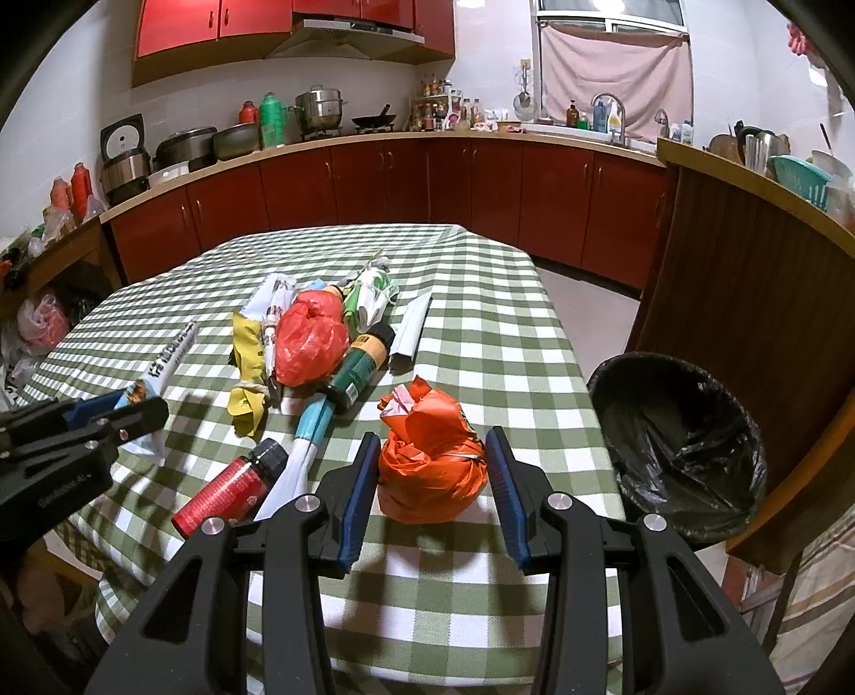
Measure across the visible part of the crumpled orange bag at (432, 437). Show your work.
Physical size ≈ 5.1 cm
Opposite edges: (432, 524), (433, 387)
Size in the image = √((433 − 432)² + (524 − 387)²) = 137 px
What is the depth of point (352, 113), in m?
1.673
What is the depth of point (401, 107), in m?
1.927
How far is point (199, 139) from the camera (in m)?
0.907
